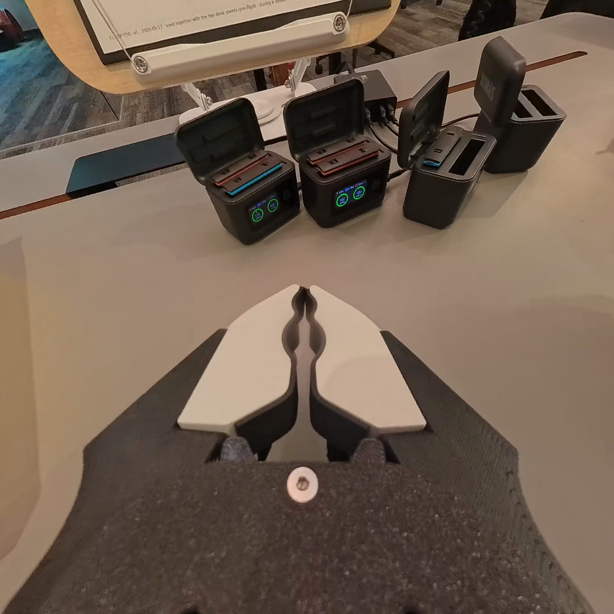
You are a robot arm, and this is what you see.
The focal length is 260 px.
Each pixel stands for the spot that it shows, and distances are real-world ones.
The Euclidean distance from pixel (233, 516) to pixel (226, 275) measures 211 mm.
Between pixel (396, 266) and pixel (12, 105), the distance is 4366 mm.
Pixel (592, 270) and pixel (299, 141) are 261 mm apart.
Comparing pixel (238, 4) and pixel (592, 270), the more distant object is pixel (238, 4).
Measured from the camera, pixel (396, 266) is 222 mm away.
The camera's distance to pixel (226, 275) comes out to 236 mm.
